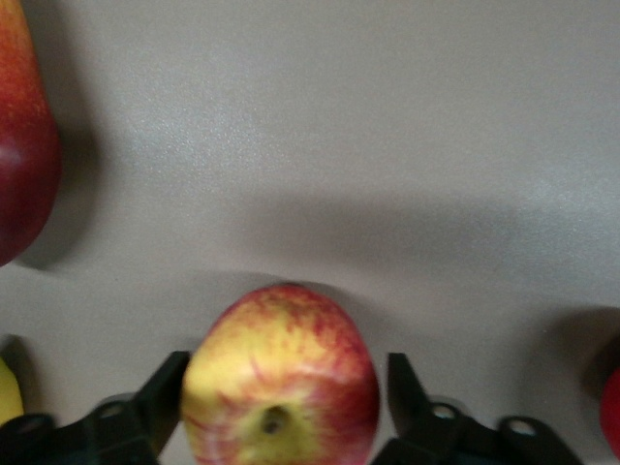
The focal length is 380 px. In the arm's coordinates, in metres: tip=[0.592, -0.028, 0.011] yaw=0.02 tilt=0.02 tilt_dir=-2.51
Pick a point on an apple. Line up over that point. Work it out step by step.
Apple: at (282, 388)
Going straight down, the gripper lands at: (289, 378)
Offset right in the picture ~ 0.001 m
Offset up in the picture ~ 0.020 m (measured in the arm's xy plane; from this camera angle, the point appears below the landing spot)
Picture right, in the arm's axes = (cos(yaw), sin(yaw)) = (cos(0.02), sin(0.02)) = (1.000, 0.020)
Picture up, in the arm's axes = (-sin(yaw), cos(yaw)) = (-0.020, 1.000)
Move = offset right * picture right + offset up * picture up = 0.001 * (1.000, 0.020) + 0.020 * (-0.020, 1.000) = (0.001, 0.020) m
Goal = tip + move = (0.592, -0.028) + (0.001, 0.020) = (0.593, -0.008) m
Distance to move = sqrt(0.001**2 + 0.020**2) = 0.02002 m
Lined up before moving (within 0.02 m)? 0.02002 >= 0.02, so no
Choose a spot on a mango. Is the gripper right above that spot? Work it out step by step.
Mango: at (19, 145)
Going straight down, the gripper lands at: (289, 378)
Offset right in the picture ~ -0.091 m
Offset up in the picture ~ 0.099 m
Picture right, in the arm's axes = (cos(yaw), sin(yaw)) = (cos(0.02), sin(0.02)) = (1.000, 0.020)
Picture up, in the arm's axes = (-sin(yaw), cos(yaw)) = (-0.020, 1.000)
Move = offset right * picture right + offset up * picture up = -0.091 * (1.000, 0.020) + 0.099 * (-0.020, 1.000) = (-0.093, 0.097) m
Goal = tip + move = (0.592, -0.028) + (-0.093, 0.097) = (0.499, 0.069) m
Distance to move = sqrt((-0.093)**2 + 0.097**2) = 0.134 m
Lined up (within 0.02 m)? 0.134 >= 0.02, so no
